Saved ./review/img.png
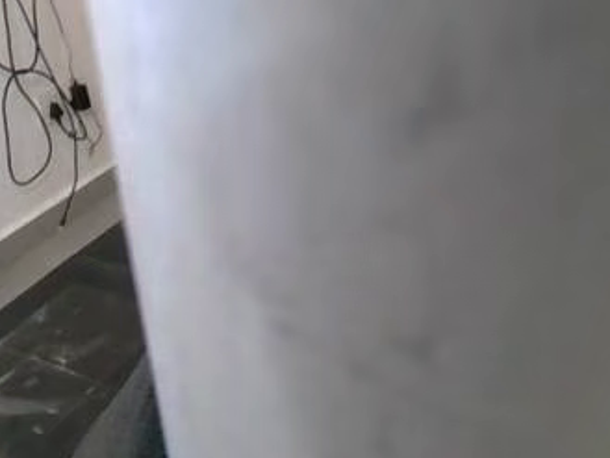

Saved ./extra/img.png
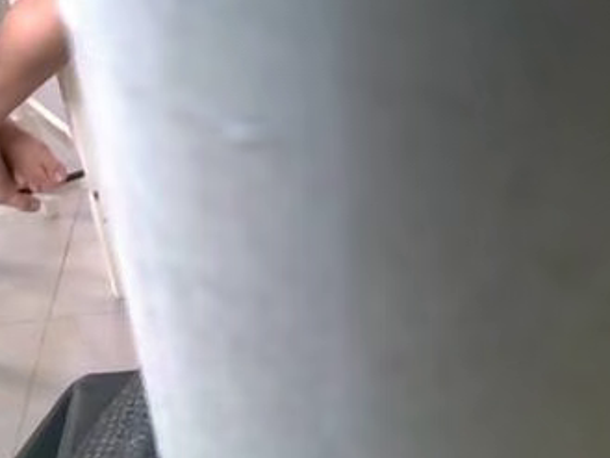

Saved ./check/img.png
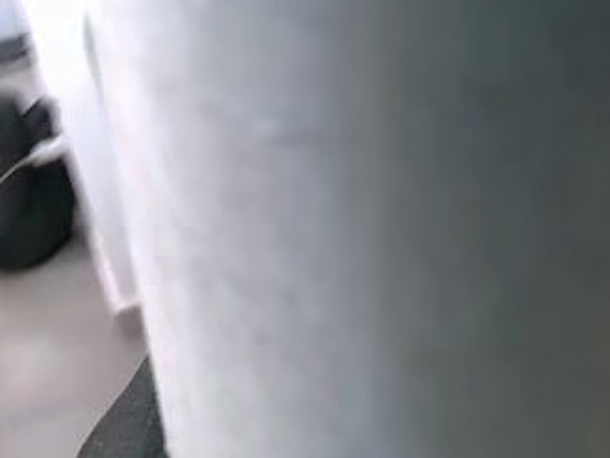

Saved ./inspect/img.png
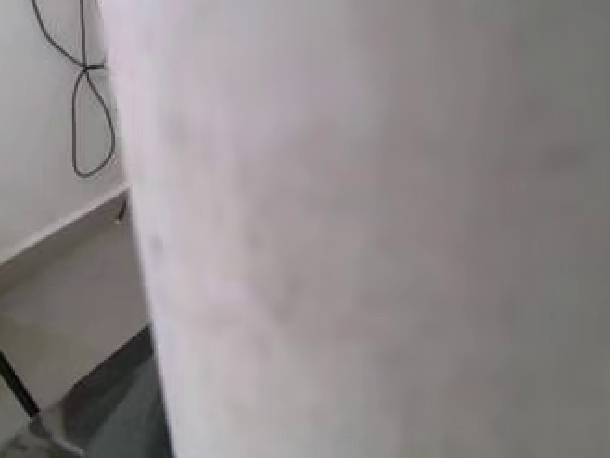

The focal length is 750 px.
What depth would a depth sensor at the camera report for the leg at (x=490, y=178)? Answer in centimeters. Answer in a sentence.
The leg at (x=490, y=178) has a depth from the camera of 4.9 cm.
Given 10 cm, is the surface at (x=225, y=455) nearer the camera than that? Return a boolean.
True
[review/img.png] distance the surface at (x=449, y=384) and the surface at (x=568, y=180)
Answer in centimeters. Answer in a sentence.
Going straight from the surface at (x=449, y=384) to the surface at (x=568, y=180) covers 1.7 cm.
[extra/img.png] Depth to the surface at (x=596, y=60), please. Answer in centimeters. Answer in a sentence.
From the lens, the surface at (x=596, y=60) is about 4.3 cm away.
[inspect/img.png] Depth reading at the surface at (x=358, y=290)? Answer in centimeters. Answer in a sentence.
From where the picture was taken, the surface at (x=358, y=290) is about 5.4 cm away.
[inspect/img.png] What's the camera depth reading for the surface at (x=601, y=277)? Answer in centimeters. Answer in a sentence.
The surface at (x=601, y=277) has a depth from the camera of 5.0 cm.
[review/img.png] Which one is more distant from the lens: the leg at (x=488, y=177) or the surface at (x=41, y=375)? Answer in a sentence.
Of the leg at (x=488, y=177) and the surface at (x=41, y=375), the one farther from the camera is the surface at (x=41, y=375).
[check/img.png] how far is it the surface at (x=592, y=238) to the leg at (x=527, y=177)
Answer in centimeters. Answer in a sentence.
Taking depth into account, the surface at (x=592, y=238) and the leg at (x=527, y=177) are 0.6 cm apart.
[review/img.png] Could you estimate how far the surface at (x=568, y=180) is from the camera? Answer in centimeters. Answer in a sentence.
The camera sees the surface at (x=568, y=180) at a depth of 4.6 cm.
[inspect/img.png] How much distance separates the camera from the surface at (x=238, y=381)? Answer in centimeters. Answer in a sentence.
The distance between the lens and the surface at (x=238, y=381) is 6.2 cm.
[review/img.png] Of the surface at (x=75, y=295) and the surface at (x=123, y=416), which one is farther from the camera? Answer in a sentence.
Comparing the surface at (x=123, y=416) with the surface at (x=75, y=295), the object at greater depth is the surface at (x=75, y=295).
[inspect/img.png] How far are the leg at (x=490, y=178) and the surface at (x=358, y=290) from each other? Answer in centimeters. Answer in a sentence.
As the crow flies, the leg at (x=490, y=178) to the surface at (x=358, y=290) is 1.3 cm.
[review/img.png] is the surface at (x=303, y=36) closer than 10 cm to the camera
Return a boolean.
True
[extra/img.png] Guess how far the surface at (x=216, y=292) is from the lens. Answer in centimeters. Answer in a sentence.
The distance from the camera to the surface at (x=216, y=292) comes out to 5.7 cm.
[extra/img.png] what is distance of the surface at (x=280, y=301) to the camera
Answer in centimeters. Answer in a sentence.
The surface at (x=280, y=301) sits 5.4 cm from the camera.
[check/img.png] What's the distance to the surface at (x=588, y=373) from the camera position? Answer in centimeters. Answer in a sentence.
The camera sees the surface at (x=588, y=373) at a depth of 5.1 cm.
